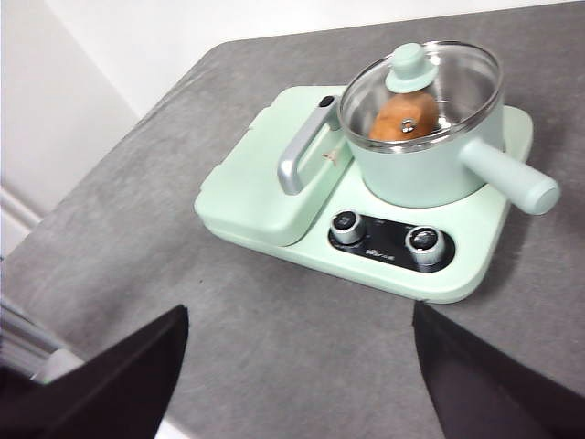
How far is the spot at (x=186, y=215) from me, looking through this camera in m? Roughly 0.66 m
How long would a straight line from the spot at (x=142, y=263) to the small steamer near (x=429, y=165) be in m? Roughly 0.45 m
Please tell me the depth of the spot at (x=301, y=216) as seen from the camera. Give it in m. Roughly 0.45 m
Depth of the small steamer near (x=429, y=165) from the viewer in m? Roughly 0.38 m
